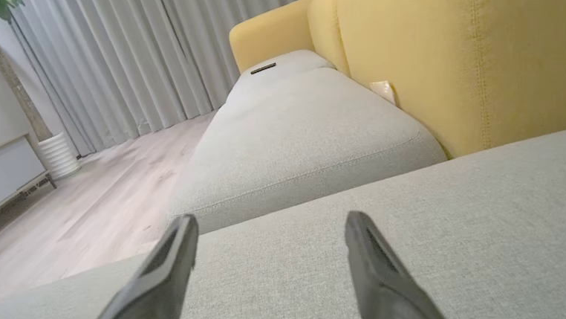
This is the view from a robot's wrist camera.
### For this image, determine the depth of pixel x=28, y=162. No need to be exact. Write numbers in words.
Nine feet

### depth of pixel x=452, y=263
No need to be exact. Write numbers in words.
One foot

### what depth is pixel x=36, y=75 at
No need to be exact. Write numbers in words.
Twelve feet

### What is the distance between the camera and pixel x=57, y=187? No need to be exact. Write numbers in words.
Ten feet

### Looking at this photo, what's the depth of pixel x=327, y=244? No need to be exact. Write numbers in words.
One foot

### Compute the depth of pixel x=4, y=236 in camera coordinates. No need to be exact. Write numbers in words.
Seven feet

### What is the distance between pixel x=148, y=90 and pixel x=57, y=187, measured point to point? No need to be exact. Write numbers in words.
Four feet

### How far off is pixel x=148, y=90 from whoever took this picture? No need to be exact. Write numbers in words.
Twelve feet

